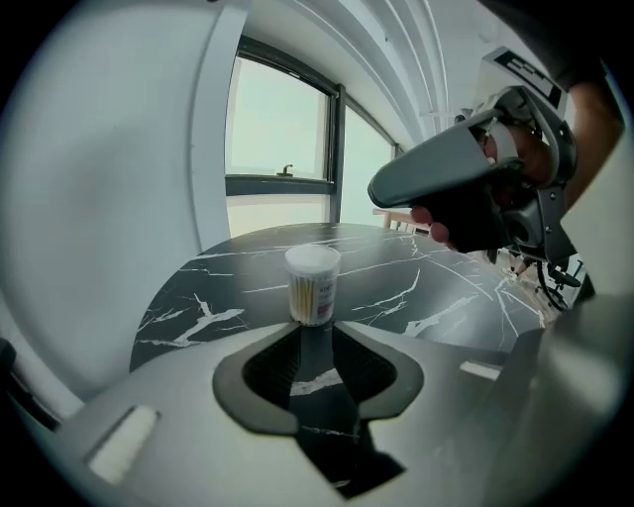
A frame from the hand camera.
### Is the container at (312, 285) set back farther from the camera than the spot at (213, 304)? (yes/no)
No.

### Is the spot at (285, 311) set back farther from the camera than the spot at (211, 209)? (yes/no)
No.

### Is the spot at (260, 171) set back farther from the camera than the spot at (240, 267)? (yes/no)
Yes.

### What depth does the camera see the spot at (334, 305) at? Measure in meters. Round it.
0.19

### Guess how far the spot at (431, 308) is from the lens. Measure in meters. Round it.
0.17

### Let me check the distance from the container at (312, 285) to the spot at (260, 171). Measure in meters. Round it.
0.87

